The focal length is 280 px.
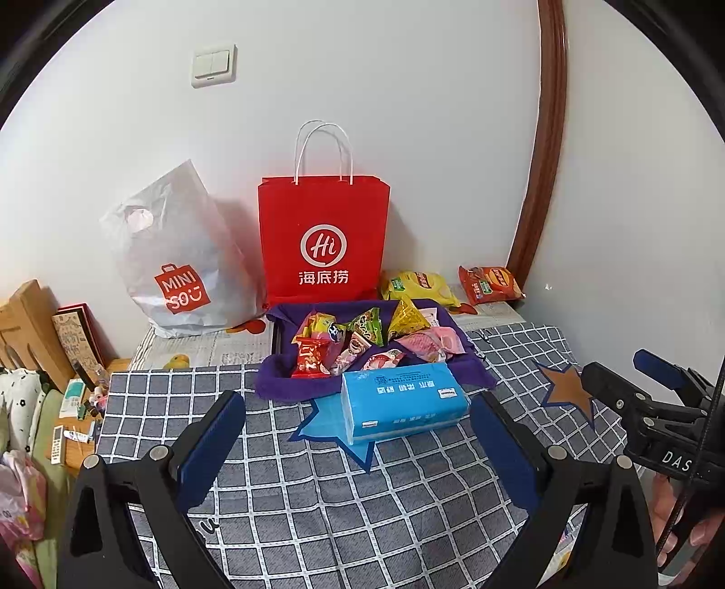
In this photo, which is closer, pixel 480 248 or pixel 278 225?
pixel 278 225

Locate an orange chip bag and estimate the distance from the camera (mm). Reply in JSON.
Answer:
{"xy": [492, 283], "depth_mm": 680}

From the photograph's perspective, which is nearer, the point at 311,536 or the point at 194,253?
the point at 311,536

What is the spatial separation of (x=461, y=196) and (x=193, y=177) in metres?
0.58

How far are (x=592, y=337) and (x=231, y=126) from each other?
3.019 feet

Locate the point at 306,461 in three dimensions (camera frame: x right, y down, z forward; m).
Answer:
(-0.063, 0.183, 0.307)

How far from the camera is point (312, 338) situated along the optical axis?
42.8 cm

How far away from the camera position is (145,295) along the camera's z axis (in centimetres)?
41.4

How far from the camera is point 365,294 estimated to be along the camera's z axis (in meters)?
0.57

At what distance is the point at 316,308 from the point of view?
1.804 ft

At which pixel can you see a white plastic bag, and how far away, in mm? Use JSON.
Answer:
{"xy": [181, 263], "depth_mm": 397}

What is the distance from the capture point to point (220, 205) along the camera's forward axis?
1.601 ft

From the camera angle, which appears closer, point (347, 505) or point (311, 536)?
point (311, 536)

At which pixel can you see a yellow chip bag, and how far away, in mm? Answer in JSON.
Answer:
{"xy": [419, 286], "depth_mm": 628}

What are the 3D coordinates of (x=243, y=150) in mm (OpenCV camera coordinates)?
(-218, -314, 436)

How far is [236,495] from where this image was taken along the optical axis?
0.827 feet

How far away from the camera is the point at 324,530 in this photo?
0.23 meters

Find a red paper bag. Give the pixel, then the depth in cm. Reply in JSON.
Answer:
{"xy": [324, 240], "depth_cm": 49.0}

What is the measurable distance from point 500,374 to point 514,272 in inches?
17.42

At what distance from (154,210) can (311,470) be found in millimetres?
423

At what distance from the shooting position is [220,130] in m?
0.40

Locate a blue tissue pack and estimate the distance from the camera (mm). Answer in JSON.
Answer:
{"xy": [403, 401], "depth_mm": 330}
